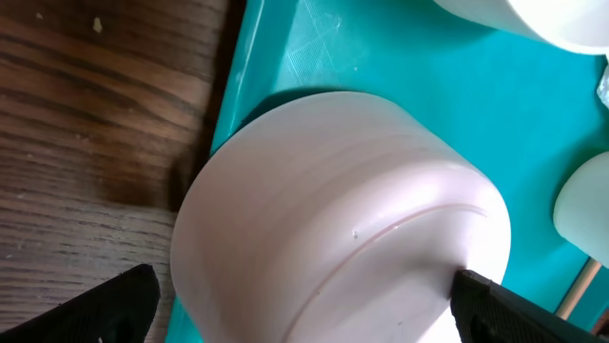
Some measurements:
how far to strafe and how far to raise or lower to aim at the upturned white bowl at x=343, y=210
Move the gripper 0.9 cm right and 3.5 cm up.
